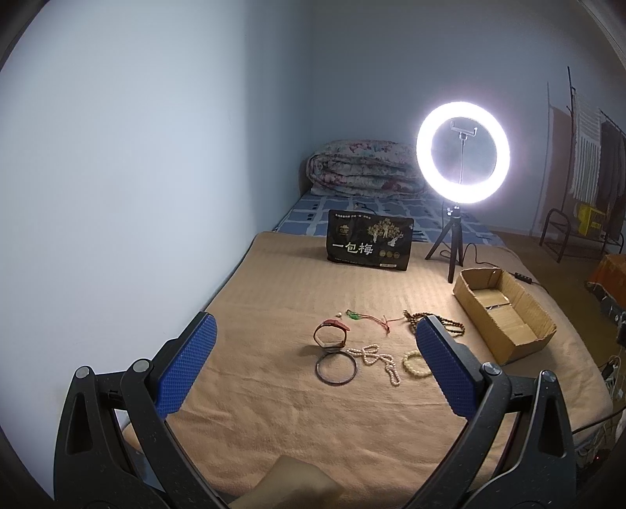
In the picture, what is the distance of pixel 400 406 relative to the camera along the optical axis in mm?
294

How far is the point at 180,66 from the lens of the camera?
315 millimetres

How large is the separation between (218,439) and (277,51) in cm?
119.1

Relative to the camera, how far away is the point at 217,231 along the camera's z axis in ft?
1.851

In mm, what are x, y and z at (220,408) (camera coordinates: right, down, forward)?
(-143, 249, 290)

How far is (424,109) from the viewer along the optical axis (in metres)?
1.441

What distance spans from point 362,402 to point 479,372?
313mm

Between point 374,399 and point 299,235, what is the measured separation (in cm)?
60.6

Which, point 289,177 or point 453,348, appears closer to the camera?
point 453,348

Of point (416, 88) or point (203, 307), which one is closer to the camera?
point (203, 307)

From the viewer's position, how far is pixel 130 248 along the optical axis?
0.976ft

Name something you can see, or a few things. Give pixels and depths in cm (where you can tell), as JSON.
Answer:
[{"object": "dark bangle", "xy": [336, 368]}, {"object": "tan blanket", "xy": [273, 297], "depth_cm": 54.1}, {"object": "red watch", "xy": [331, 334], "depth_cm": 44.3}, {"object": "black snack bag", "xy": [370, 245], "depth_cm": 64.9}, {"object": "pearl strand", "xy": [374, 356]}, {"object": "cream bead bracelet", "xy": [416, 364]}]

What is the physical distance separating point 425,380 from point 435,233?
71.4 centimetres

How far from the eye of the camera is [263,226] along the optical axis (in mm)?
862

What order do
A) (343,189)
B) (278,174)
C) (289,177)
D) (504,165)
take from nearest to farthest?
(504,165) → (278,174) → (289,177) → (343,189)

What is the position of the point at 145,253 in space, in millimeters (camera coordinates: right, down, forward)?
(-282, 10, 333)

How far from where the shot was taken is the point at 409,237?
0.611 m

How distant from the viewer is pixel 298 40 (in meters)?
0.966
